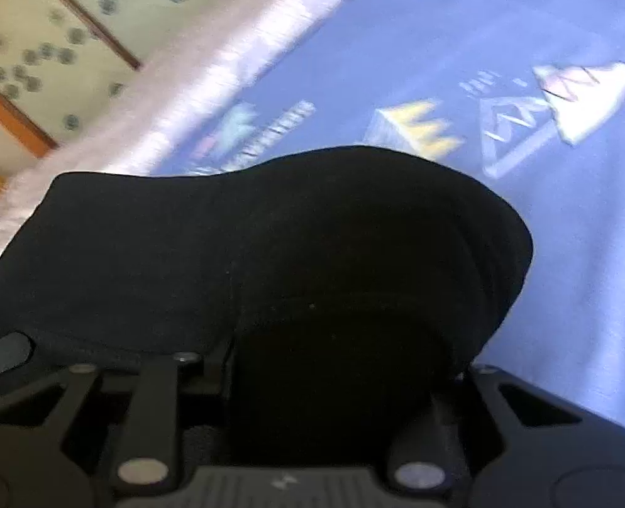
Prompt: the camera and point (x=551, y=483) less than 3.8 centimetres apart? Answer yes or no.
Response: No.

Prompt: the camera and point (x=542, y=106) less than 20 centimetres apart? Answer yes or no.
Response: No.

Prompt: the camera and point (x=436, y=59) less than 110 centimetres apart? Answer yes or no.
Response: Yes.

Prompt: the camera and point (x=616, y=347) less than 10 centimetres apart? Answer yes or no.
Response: No.

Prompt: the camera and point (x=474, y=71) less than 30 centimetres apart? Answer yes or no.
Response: No.

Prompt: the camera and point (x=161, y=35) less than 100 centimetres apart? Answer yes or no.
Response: No.

